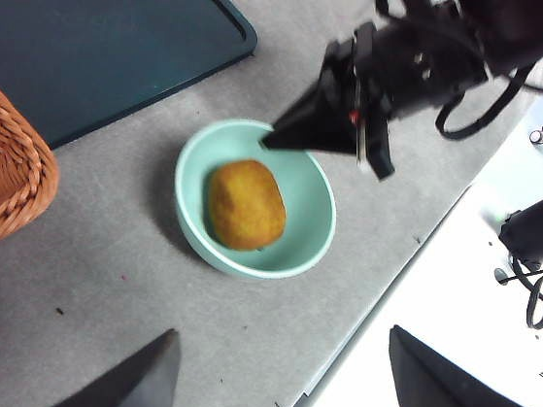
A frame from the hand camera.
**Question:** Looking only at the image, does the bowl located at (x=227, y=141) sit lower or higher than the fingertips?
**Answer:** In the image, the bowl located at (x=227, y=141) appears higher than the fingertips.

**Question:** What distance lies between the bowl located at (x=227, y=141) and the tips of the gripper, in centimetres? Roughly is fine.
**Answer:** Close to 24 centimetres.

